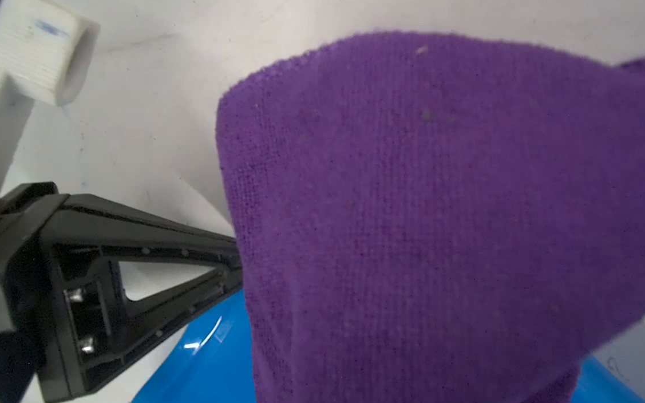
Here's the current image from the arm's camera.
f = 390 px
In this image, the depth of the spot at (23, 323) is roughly 13 cm.
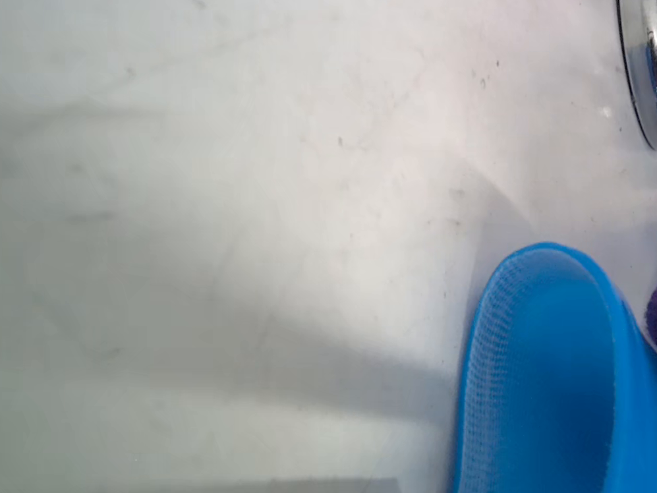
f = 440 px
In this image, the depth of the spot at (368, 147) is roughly 10 cm.
